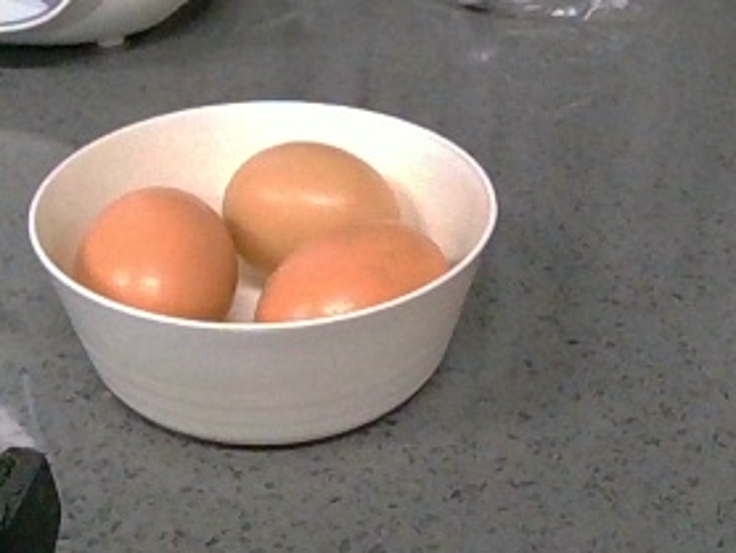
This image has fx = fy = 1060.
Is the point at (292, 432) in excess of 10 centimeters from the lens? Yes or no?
yes
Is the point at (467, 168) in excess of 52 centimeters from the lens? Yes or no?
no
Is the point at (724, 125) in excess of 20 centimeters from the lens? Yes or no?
yes
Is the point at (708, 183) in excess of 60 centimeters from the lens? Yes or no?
no
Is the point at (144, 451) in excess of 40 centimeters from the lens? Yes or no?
no
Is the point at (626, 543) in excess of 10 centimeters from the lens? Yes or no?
yes
